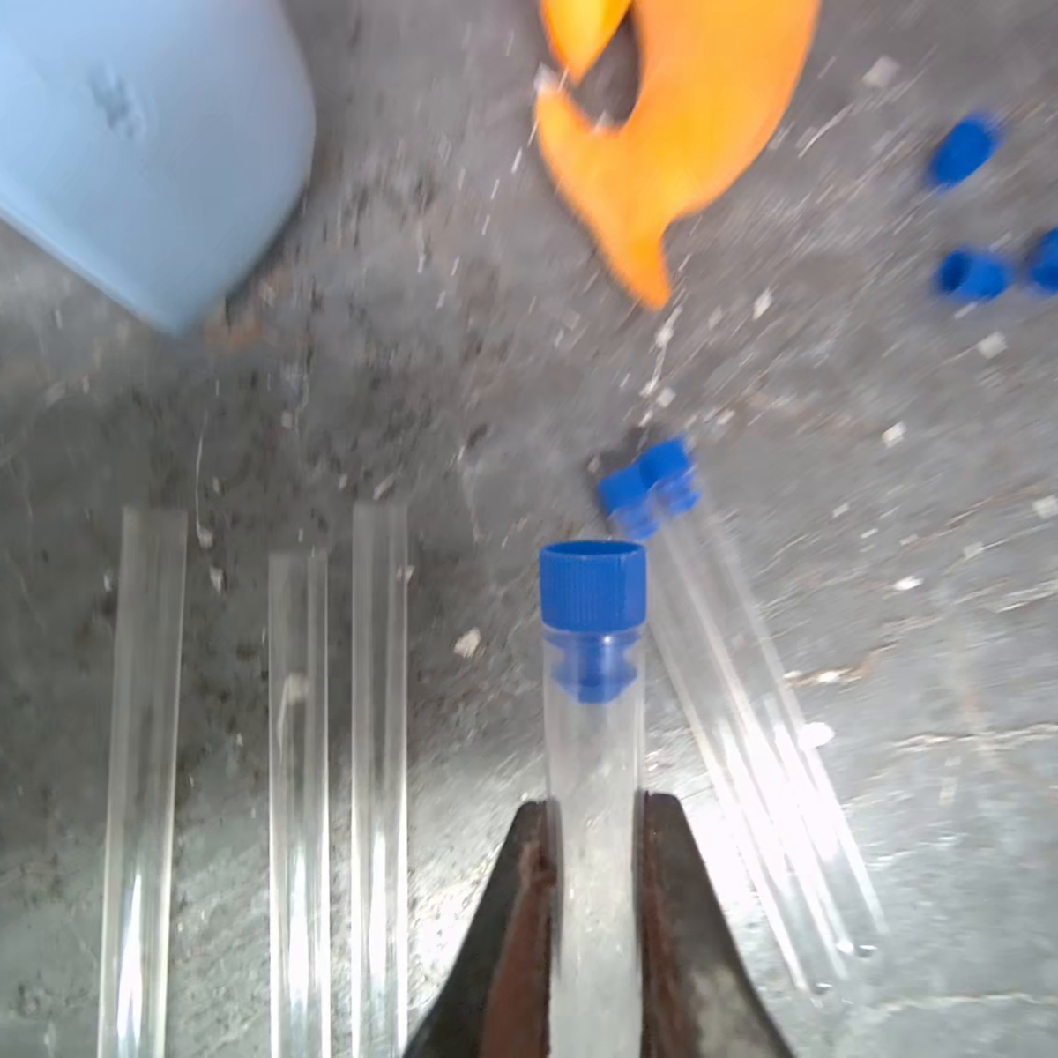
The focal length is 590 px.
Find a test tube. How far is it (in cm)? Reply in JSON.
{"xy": [155, 531], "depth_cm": 17.6}
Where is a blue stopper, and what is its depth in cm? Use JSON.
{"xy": [961, 156], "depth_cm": 20.6}
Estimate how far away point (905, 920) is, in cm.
18.4
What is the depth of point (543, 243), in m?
0.201
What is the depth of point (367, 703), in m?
0.176
